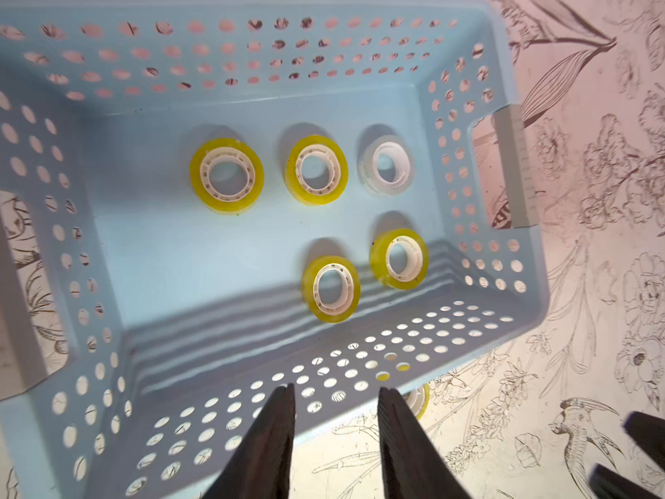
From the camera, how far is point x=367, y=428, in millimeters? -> 246 mm
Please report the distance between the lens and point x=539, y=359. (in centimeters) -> 30.4 cm
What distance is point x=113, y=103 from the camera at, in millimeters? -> 181 mm
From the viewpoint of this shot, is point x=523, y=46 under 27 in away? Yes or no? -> yes
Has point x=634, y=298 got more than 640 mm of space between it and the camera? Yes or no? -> no
